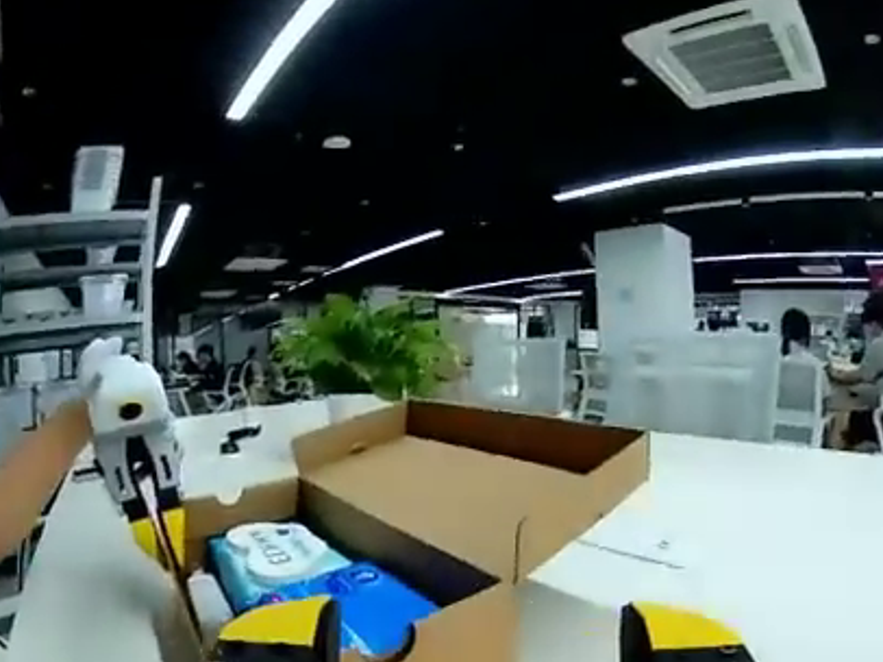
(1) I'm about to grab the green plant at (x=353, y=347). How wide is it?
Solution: Roughly 17.6 cm
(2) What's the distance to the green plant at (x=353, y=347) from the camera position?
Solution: Roughly 88.4 cm
